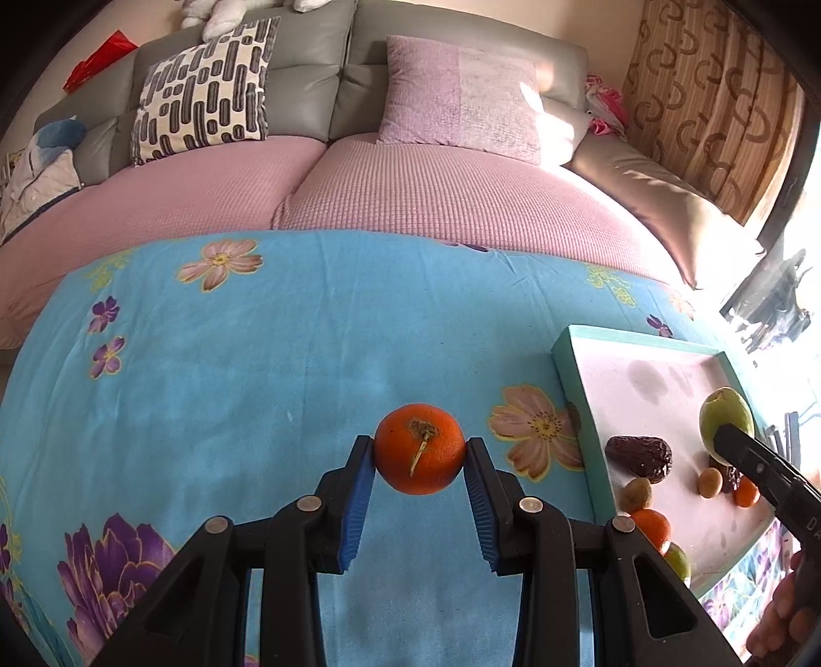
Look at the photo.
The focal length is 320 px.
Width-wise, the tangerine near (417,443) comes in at 3.3 centimetres.
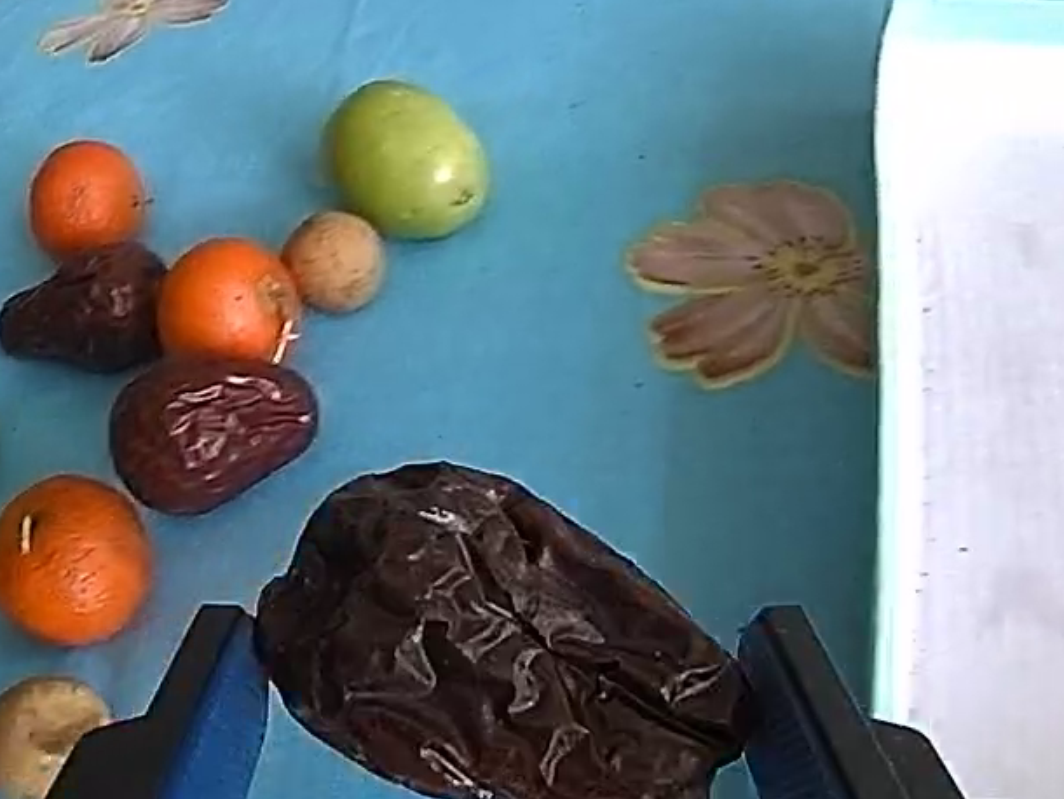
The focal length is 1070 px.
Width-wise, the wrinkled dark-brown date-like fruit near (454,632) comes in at 3.3 centimetres.
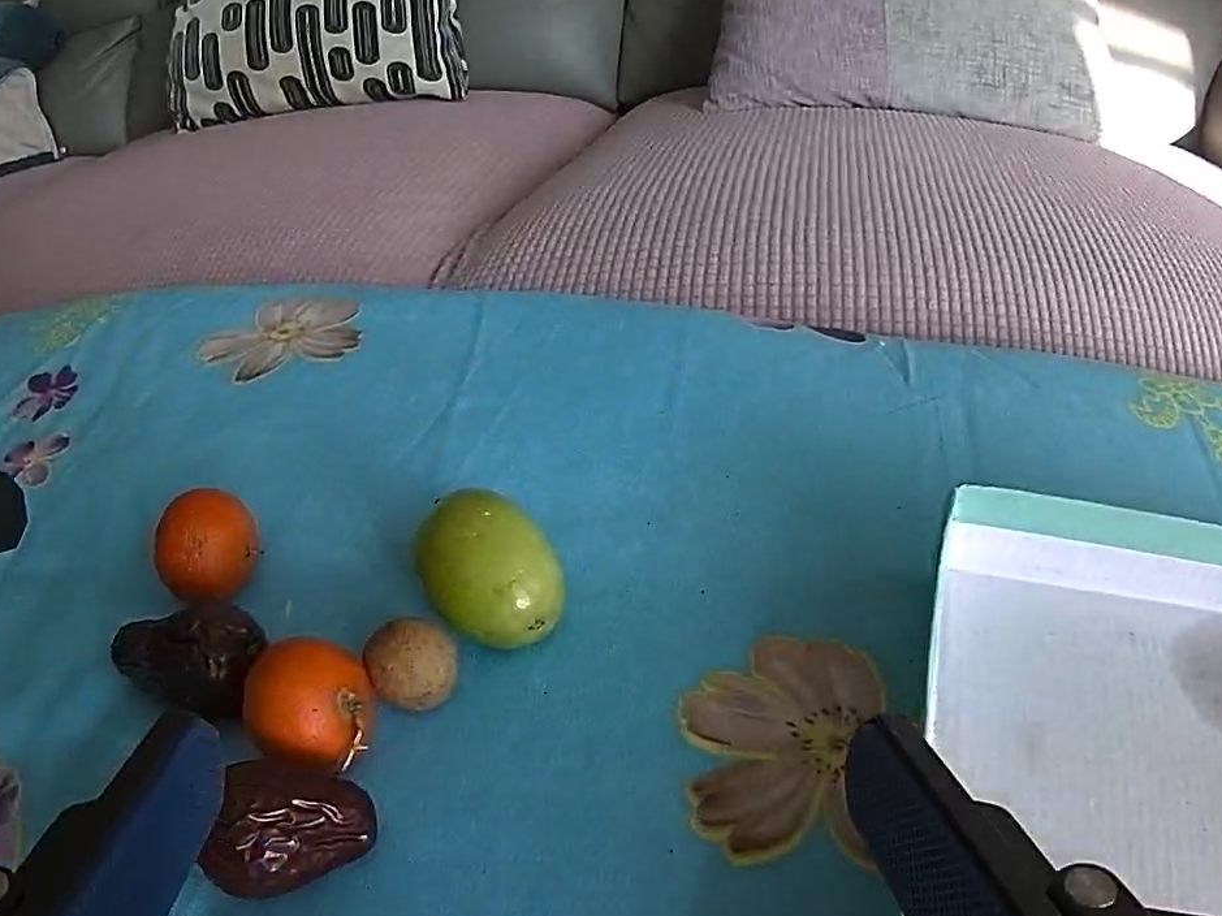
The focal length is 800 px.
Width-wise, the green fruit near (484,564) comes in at 4.7 centimetres.
